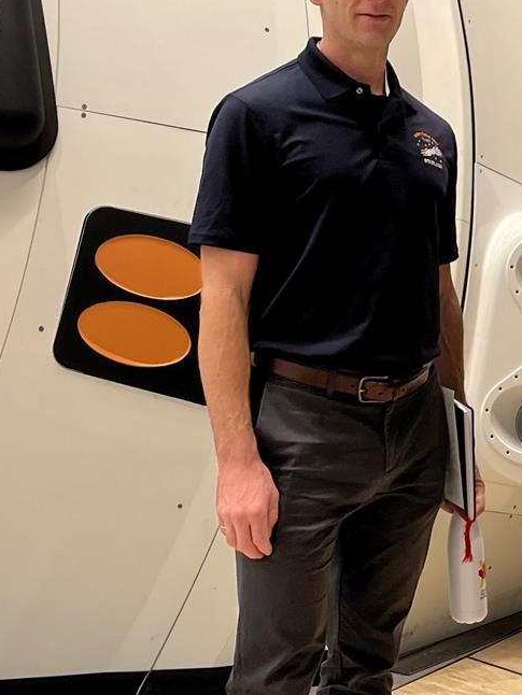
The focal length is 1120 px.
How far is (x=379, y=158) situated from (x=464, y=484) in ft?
1.84

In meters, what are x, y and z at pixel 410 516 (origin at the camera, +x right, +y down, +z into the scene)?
(0.24, 0.27, 1.77)

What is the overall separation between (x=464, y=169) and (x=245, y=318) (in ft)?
4.64

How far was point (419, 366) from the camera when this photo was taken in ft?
5.59

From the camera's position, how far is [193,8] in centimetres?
265

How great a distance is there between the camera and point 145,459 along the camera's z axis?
8.64 ft

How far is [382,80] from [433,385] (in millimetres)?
481

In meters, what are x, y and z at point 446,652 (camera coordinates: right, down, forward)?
(0.52, 0.85, 3.09)

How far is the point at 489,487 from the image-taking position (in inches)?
117

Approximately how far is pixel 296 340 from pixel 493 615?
1.98m

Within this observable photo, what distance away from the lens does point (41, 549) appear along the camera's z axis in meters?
2.61

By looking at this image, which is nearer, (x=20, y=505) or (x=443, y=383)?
(x=443, y=383)

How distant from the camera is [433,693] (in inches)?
112

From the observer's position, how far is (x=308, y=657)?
1.64 meters

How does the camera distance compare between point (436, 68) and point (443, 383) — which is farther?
point (436, 68)

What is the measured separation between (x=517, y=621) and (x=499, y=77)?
158 centimetres

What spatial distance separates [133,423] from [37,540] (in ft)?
1.16

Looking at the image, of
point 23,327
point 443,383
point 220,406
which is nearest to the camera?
point 220,406

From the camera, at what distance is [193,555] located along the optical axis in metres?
2.69

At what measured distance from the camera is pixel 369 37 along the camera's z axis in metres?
1.58

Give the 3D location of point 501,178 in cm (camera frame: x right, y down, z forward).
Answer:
(63, -44, 294)

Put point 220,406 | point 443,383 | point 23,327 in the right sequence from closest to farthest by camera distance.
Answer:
1. point 220,406
2. point 443,383
3. point 23,327

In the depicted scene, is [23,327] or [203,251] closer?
[203,251]
